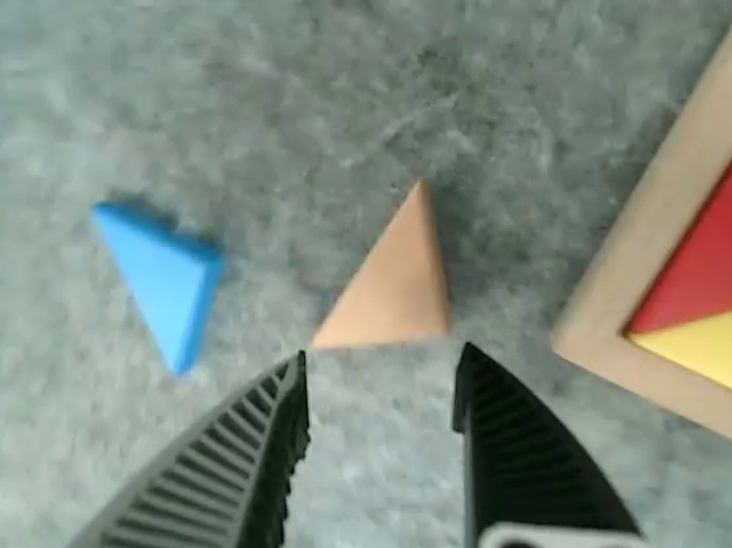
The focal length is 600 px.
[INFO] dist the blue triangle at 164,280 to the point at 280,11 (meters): 0.077
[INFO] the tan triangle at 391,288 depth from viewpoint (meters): 0.148
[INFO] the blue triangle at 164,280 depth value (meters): 0.166
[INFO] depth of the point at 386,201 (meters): 0.150
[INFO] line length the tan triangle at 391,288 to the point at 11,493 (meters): 0.178
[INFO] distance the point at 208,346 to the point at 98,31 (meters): 0.091
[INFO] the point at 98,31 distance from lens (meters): 0.162
